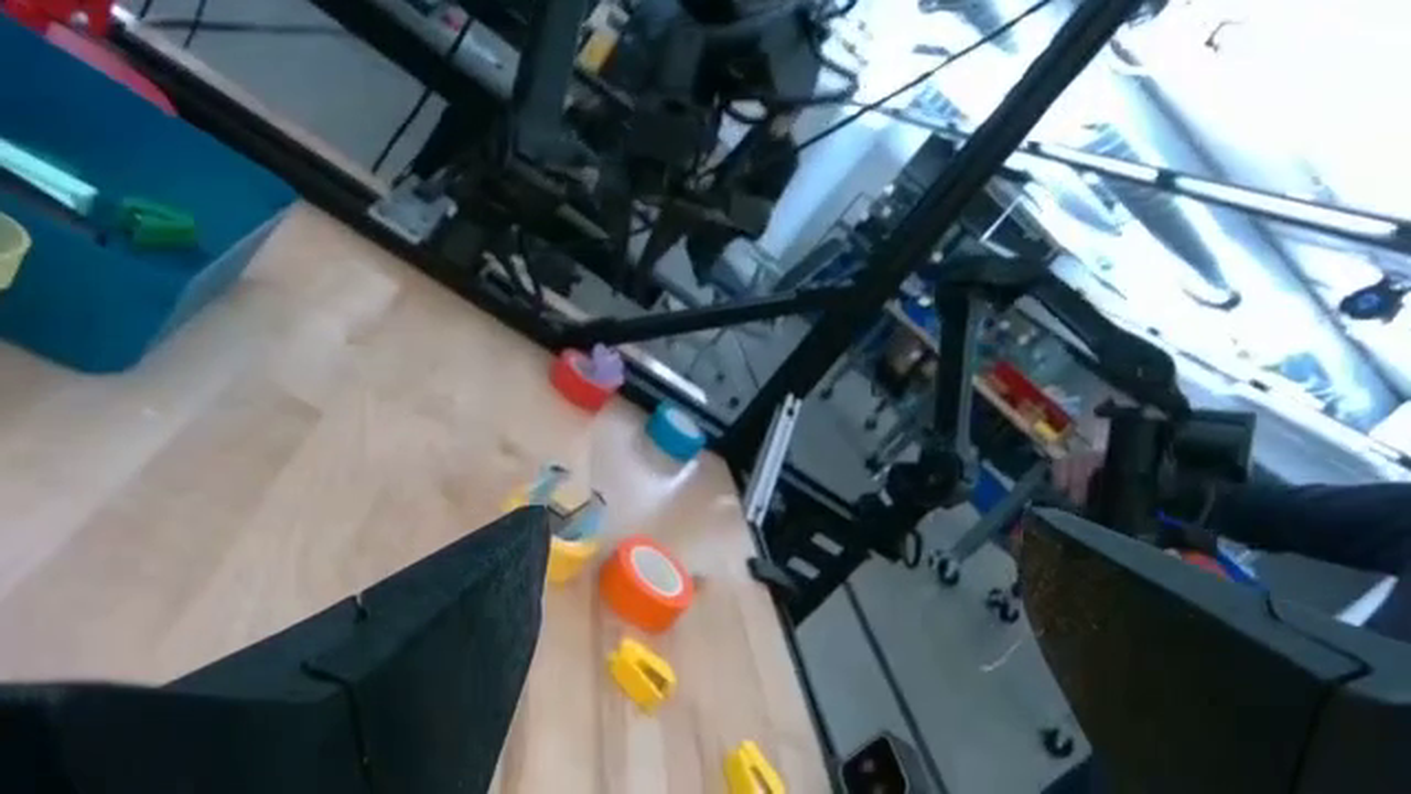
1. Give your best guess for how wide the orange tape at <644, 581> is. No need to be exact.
It's about 6 centimeters across.
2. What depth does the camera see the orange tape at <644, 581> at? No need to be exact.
It's 46 centimeters away.
